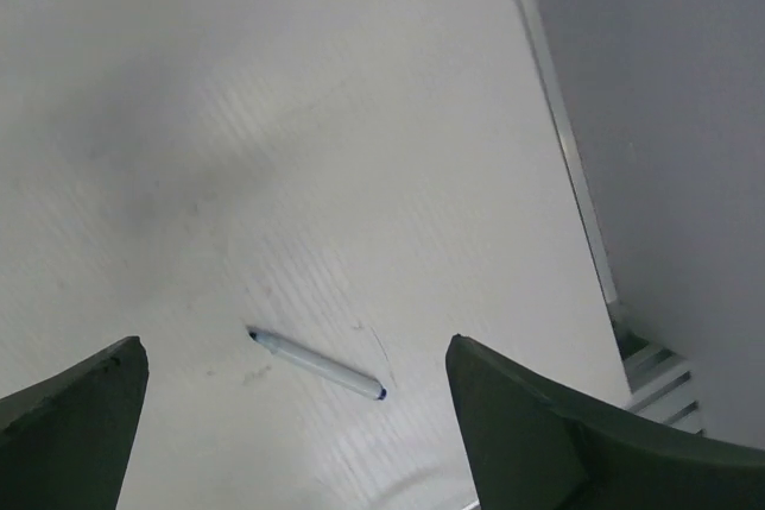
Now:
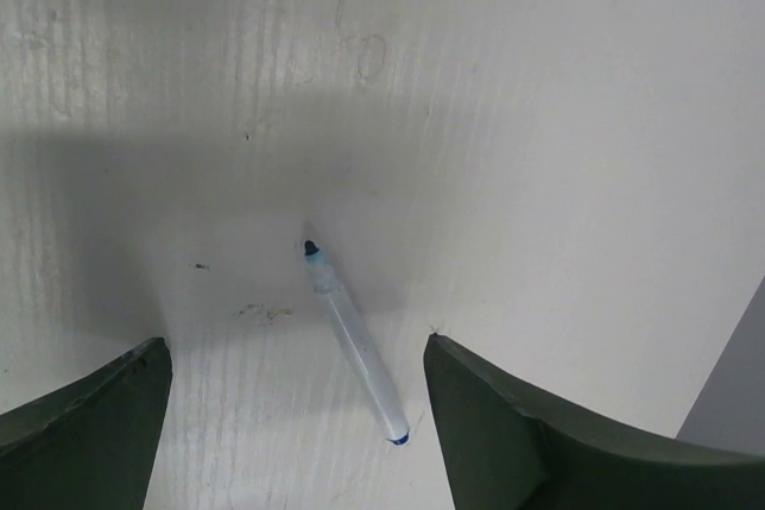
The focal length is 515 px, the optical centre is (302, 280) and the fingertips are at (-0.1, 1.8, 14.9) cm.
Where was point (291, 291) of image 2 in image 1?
[261, 359]
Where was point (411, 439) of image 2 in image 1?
[390, 391]
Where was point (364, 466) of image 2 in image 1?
[376, 421]
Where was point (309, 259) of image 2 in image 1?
[256, 340]
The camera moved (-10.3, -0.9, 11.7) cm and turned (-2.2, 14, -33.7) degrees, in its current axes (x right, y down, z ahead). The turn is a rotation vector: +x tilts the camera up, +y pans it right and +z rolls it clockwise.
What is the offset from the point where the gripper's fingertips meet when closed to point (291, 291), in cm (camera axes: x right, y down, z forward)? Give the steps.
Match in image 1: (261, 359)
Lens distortion: small
Corrected for the turn = (261, 359) rotated by (2.2, -14, 33.7) degrees = (103, 269)
Parallax in x = 103 - 291 = -188 px
Pixels from centre = 103 - 302 = -199 px
Depth = (focal length * move right - pixels from centre * move ahead) / parallax = (515 * (-10.3) - (-199) * 11.7) / (-188) = (-5304.5 - (-2328.3)) / (-188) = -2976.2 / (-188) = 15.8 cm
Right of the camera = (x - centre x) * depth / focal length = (291 - 302) * 15.8 / 515 = -0.3 cm
Down from the camera = (y - centre y) * depth / focal length = (291 - 280) * 15.8 / 515 = 0.3 cm
Offset = (right, down, depth) - fingertips = (-0.3, 0.3, 15.8) - (-0.1, 1.8, 14.9) = (-0.2, -1.5, 0.9) cm
If I closed now, would that point be between the fingertips? no
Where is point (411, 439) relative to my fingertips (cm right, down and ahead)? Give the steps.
Match in image 1: (390, 391)
Lens distortion: small
Corrected for the turn = (390, 391) rotated by (2.2, -14, 33.7) degrees = (200, 366)
Parallax in x = 200 - 411 = -211 px
Pixels from centre = 200 - 302 = -102 px
Depth = (focal length * move right - pixels from centre * move ahead) / parallax = (515 * (-10.3) - (-102) * 11.7) / (-211) = (-5304.5 - (-1193.4)) / (-211) = -4111.1 / (-211) = 19.5 cm
Right of the camera = (x - centre x) * depth / focal length = (411 - 302) * 19.5 / 515 = 4.1 cm
Down from the camera = (y - centre y) * depth / focal length = (439 - 280) * 19.5 / 515 = 6.0 cm
Offset = (right, down, depth) - fingertips = (4.1, 6.0, 19.5) - (-0.1, 1.8, 14.9) = (4.2, 4.2, 4.6) cm
If I closed now, would that point be between the fingertips? no
